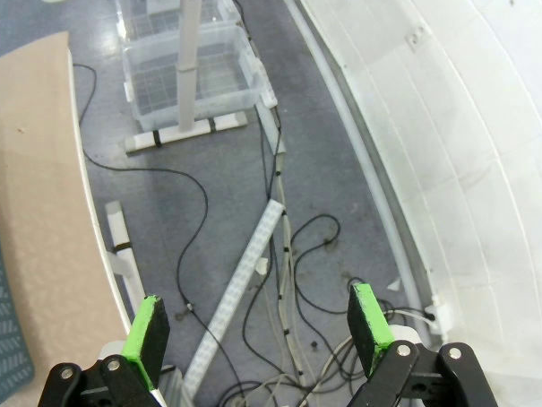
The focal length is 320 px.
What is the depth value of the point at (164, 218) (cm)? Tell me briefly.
About 115.0 cm from the camera.
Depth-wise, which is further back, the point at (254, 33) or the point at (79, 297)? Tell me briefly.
The point at (254, 33) sits farther back.
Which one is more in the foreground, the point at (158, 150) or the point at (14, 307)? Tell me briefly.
Pretty sure it's the point at (14, 307).
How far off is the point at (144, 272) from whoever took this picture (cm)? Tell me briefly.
Looks like 108.5 cm.
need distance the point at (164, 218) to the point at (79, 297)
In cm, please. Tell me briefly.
My estimate is 90.3 cm.
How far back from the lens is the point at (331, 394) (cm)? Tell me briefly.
113.4 cm, roughly.
